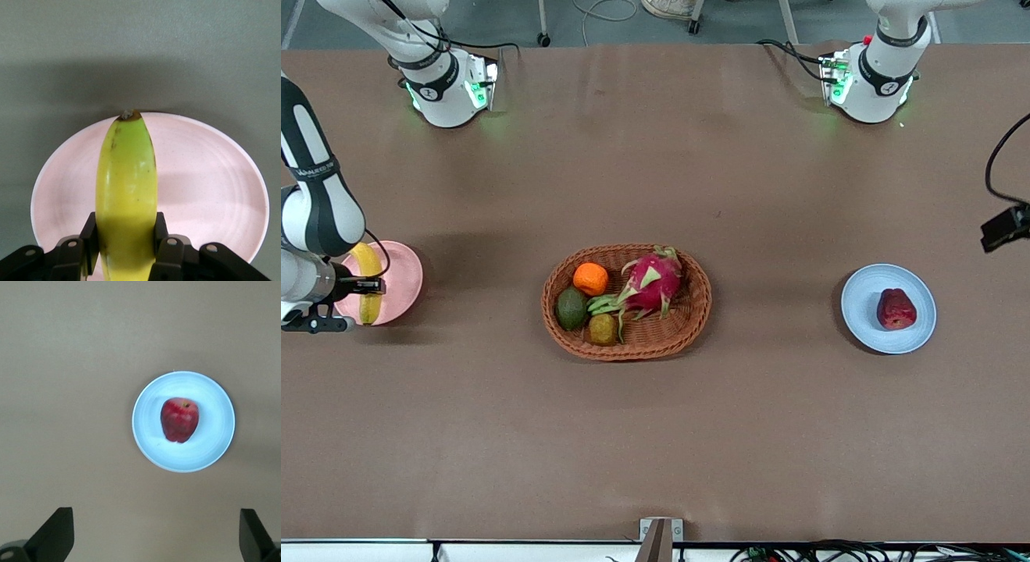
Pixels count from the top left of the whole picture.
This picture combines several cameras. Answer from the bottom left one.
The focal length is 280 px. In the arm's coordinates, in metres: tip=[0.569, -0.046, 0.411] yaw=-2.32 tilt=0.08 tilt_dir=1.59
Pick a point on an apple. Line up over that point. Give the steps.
Apple: at (180, 420)
Spot straight below the gripper: (179, 427)
Error right in the image: about 0.002 m
Error up in the image: about 0.013 m
Image right, in the arm's axes = (cos(yaw), sin(yaw)) = (cos(-2.32), sin(-2.32)) = (-0.681, -0.732)
Image up, in the arm's axes = (-sin(yaw), cos(yaw)) = (0.732, -0.681)
Move = error right * image right + error up * image up = 0.002 * (-0.681, -0.732) + 0.013 * (0.732, -0.681) = (0.008, -0.010) m
Target = tip + move = (0.569, -0.046) + (0.008, -0.010) = (0.577, -0.056) m
Length of the move = sqrt(0.008^2 + (-0.010)^2) = 0.013 m
Already lined up (within 0.02 m)? 0.013 < 0.02, so yes
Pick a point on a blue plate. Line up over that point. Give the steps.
Blue plate: at (213, 423)
Spot straight below the gripper: (179, 427)
Error right in the image: about 0.066 m
Error up in the image: about -0.006 m
Image right, in the arm's axes = (cos(yaw), sin(yaw)) = (cos(-2.32), sin(-2.32)) = (-0.681, -0.732)
Image up, in the arm's axes = (-sin(yaw), cos(yaw)) = (0.732, -0.681)
Move = error right * image right + error up * image up = 0.066 * (-0.681, -0.732) + (-0.006) * (0.732, -0.681) = (-0.049, -0.044) m
Target = tip + move = (0.569, -0.046) + (-0.049, -0.044) = (0.520, -0.090) m
Length of the move = sqrt((-0.049)^2 + (-0.044)^2) = 0.066 m
Already lined up (within 0.02 m)? 0.066 >= 0.02, so no
